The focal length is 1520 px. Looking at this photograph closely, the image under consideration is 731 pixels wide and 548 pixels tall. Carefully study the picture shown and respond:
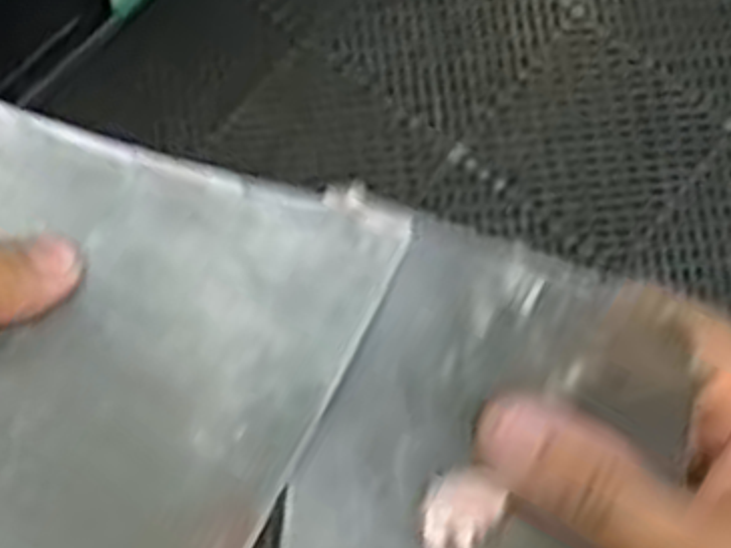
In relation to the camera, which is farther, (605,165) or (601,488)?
(605,165)

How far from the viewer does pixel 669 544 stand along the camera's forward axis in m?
0.360

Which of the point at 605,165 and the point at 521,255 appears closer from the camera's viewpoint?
the point at 521,255

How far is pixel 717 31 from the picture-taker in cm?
161.7

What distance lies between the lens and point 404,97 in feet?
5.230

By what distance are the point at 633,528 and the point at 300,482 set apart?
0.087 metres

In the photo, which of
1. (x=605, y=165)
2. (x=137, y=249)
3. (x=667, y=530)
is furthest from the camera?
(x=605, y=165)

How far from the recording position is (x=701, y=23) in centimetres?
161.7

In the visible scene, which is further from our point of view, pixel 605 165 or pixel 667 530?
pixel 605 165

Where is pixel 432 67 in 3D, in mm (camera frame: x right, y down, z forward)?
(71, -218, 1606)

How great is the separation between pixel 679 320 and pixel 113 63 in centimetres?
120.6

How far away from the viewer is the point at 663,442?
386mm

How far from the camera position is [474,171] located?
1.578 m

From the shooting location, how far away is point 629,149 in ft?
5.205

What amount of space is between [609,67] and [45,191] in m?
1.269

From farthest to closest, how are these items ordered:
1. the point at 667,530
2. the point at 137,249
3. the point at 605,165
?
the point at 605,165 > the point at 137,249 > the point at 667,530

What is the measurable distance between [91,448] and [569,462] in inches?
4.70

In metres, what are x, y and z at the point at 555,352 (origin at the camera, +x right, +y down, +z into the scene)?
(0.047, 0.020, 0.385)

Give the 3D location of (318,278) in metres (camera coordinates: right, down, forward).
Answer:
(-0.012, 0.001, 0.391)

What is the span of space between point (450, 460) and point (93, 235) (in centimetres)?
11.0

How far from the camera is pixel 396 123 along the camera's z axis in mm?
1581

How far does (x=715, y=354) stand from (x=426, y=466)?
7.7 cm

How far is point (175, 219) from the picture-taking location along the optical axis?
398 millimetres
